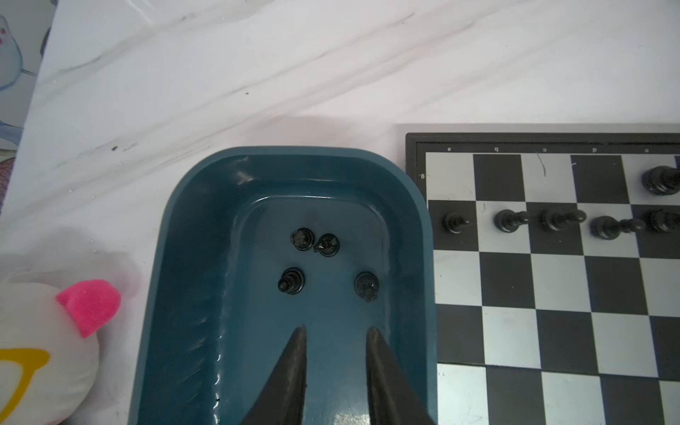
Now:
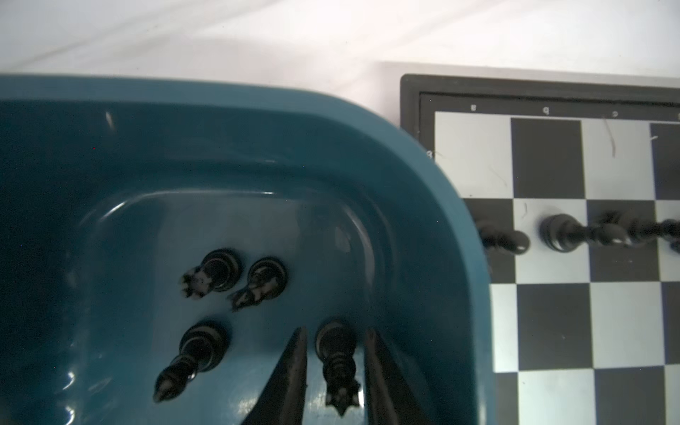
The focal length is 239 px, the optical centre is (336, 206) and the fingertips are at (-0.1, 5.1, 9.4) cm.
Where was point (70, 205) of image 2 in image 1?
[233, 202]
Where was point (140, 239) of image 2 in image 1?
[263, 220]
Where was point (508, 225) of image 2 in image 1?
[473, 216]
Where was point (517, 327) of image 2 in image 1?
[481, 279]
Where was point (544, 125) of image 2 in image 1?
[495, 158]
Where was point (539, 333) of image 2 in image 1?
[496, 283]
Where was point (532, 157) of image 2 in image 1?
[487, 176]
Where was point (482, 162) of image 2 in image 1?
[455, 179]
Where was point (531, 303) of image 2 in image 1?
[490, 264]
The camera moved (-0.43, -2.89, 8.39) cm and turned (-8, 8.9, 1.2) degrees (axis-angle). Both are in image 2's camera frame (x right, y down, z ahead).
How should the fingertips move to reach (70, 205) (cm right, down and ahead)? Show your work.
In image 1: (233, 202)
Lens distortion: small
With the camera's turn undone = (233, 202) rotated by (8, -8.9, -1.2) degrees = (183, 169)
Shift in x = 183 - 70 = 113 px
Pixels from centre = 183 - 336 = -153 px
Depth = (focal length * move right - pixels from centre * move ahead) / shift = (239 * (-0.43) - (-153) * 8.39) / 113 = (-102.77 - (-1283.67)) / 113 = 1180.9 / 113 = 10.5 cm
Right of the camera = (x - centre x) * depth / focal length = (70 - 336) * 10.5 / 239 = -11.7 cm
Down from the camera = (y - centre y) * depth / focal length = (205 - 206) * 10.5 / 239 = 0.0 cm
From the fingertips = (right, down, depth) - fingertips = (-11.7, 0.0, 10.5) - (-0.1, 5.1, 9.4) = (-11.6, -5.1, 1.1) cm
If I closed now, would that point be between the fingertips? no
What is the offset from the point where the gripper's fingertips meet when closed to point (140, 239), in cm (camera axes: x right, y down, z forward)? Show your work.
In image 1: (263, 220)
Lens distortion: small
With the camera's turn undone = (263, 220) rotated by (8, -8.9, -1.2) degrees = (220, 188)
Shift in x = 220 - 140 = 80 px
Pixels from centre = 220 - 336 = -116 px
Depth = (focal length * move right - pixels from centre * move ahead) / shift = (239 * (-0.43) - (-116) * 8.39) / 80 = (-102.77 - (-973.24)) / 80 = 870.47 / 80 = 10.9 cm
Right of the camera = (x - centre x) * depth / focal length = (140 - 336) * 10.9 / 239 = -8.9 cm
Down from the camera = (y - centre y) * depth / focal length = (239 - 206) * 10.9 / 239 = 1.5 cm
From the fingertips = (right, down, depth) - fingertips = (-8.9, 1.5, 10.9) - (-0.1, 5.1, 9.4) = (-8.8, -3.6, 1.5) cm
If I closed now, would that point be between the fingertips? no
